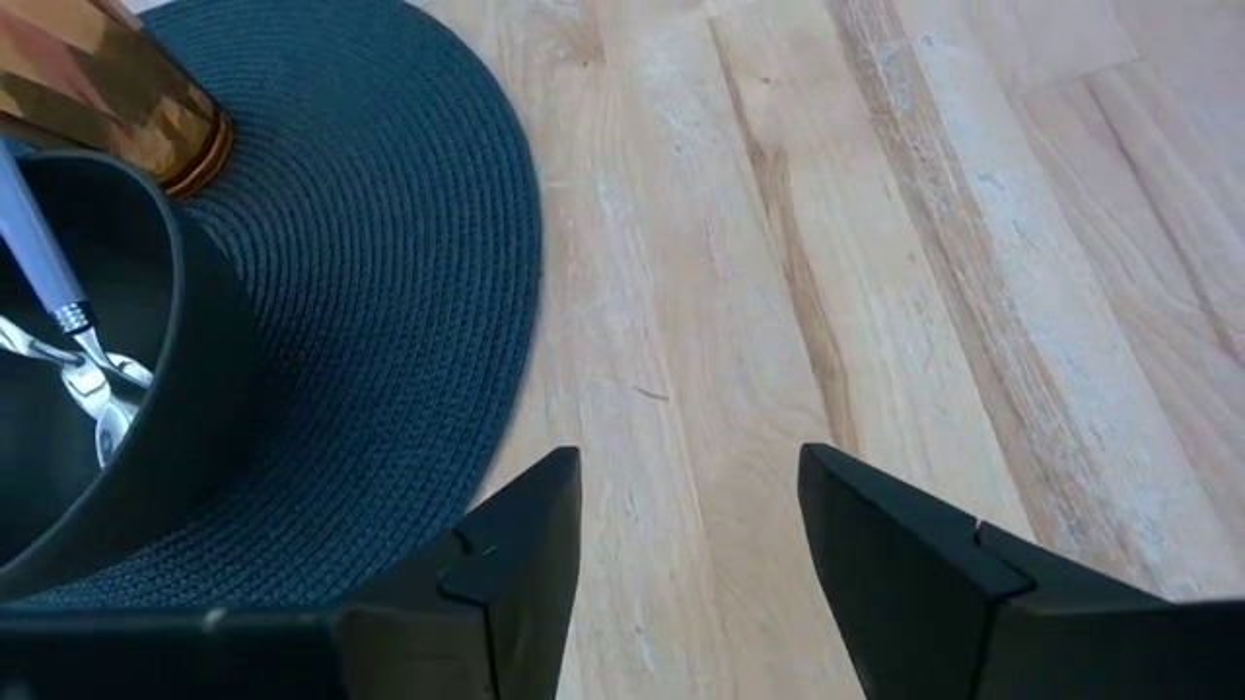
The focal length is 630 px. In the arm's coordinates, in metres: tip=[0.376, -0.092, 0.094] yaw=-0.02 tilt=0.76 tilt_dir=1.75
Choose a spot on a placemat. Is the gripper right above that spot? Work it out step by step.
Placemat: at (390, 292)
Spot straight below the gripper: (718, 533)
Error right in the picture ≈ -0.123 m
Error up in the picture ≈ 0.096 m
Picture right, in the arm's axes = (cos(yaw), sin(yaw)) = (cos(-0.02), sin(-0.02)) = (1.000, -0.020)
Picture up, in the arm's axes = (-sin(yaw), cos(yaw)) = (0.020, 1.000)
Move = error right · picture right + error up · picture up = -0.123 · (1.000, -0.020) + 0.096 · (0.020, 1.000) = (-0.121, 0.098) m
New position = tip + move = (0.376, -0.092) + (-0.121, 0.098) = (0.255, 0.006) m
Length of the move = √((-0.121)² + 0.098²) = 0.156 m
Lined up (within 0.02 m)? 0.156 ≥ 0.02, so no
